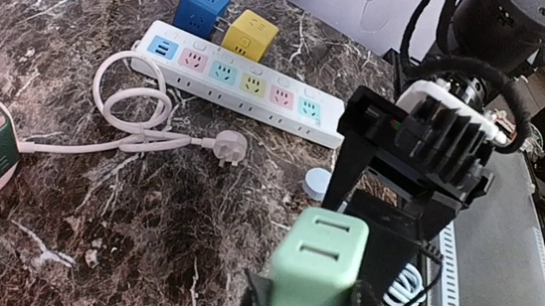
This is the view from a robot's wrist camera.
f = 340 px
I need the width of the plug at pixel (231,143). I need it in centimetres. Just the number.
Answer:
3.7
Depth-wise, the plug at pixel (231,143) or the dark blue socket cube at pixel (204,4): which comes first?
Answer:
plug
